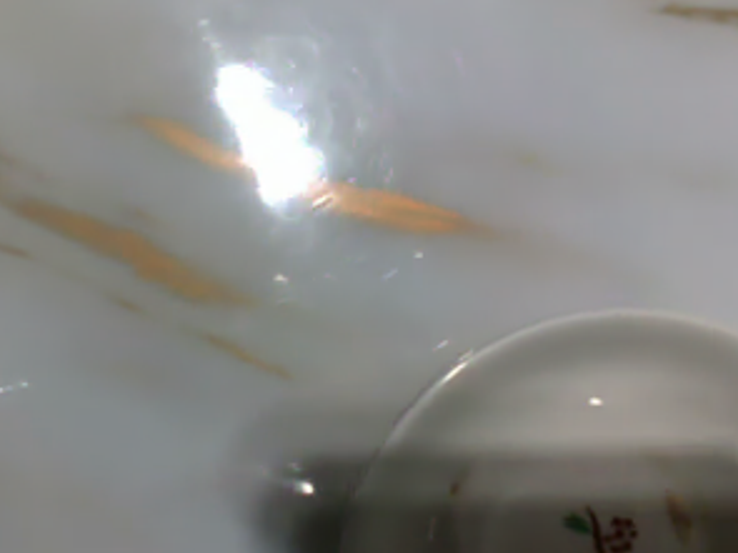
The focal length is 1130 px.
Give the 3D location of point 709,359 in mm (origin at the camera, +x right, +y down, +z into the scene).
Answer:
(63, 16, 218)

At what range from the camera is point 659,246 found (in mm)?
228

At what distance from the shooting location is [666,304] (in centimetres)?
22.7

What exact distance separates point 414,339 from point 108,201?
0.218 ft

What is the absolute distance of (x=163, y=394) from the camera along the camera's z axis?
222 mm

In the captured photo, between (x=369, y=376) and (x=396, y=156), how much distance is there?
0.143ft

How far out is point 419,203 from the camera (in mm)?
226

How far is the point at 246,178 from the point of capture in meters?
0.224

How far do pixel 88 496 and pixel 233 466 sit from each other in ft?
0.098

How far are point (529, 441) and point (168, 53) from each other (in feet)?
0.336

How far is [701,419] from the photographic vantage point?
0.215 metres

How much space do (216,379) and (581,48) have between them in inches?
3.77

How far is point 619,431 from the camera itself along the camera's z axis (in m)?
0.214

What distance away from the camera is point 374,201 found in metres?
0.225

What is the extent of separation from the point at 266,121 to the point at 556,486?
0.089 metres

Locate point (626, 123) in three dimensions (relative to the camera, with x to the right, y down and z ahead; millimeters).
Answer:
(49, -29, 228)

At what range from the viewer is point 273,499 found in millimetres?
223

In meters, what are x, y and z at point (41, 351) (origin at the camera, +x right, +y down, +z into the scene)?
(-0.065, 0.015, 0.221)
